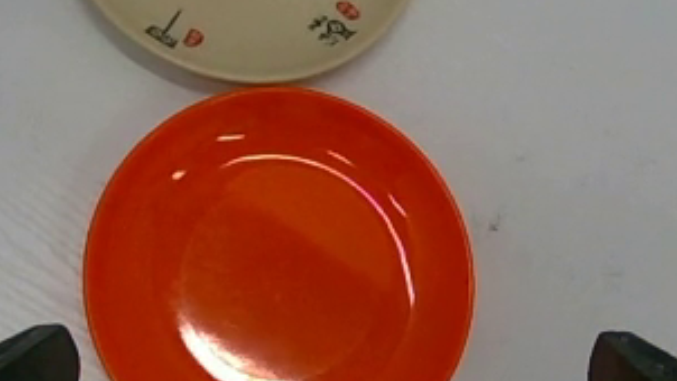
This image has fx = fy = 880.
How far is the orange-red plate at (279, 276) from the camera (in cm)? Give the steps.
Physical size ~ 15.2 cm
Opposite edges: (84, 282), (474, 282)
Size in the image = 474 - 84 = 390 px
Depth = focal length * physical size / size in the image = 880 * 15.2 / 390 = 34.3 cm
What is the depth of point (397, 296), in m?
0.358
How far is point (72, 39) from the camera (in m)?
0.351
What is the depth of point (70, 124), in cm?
34.4
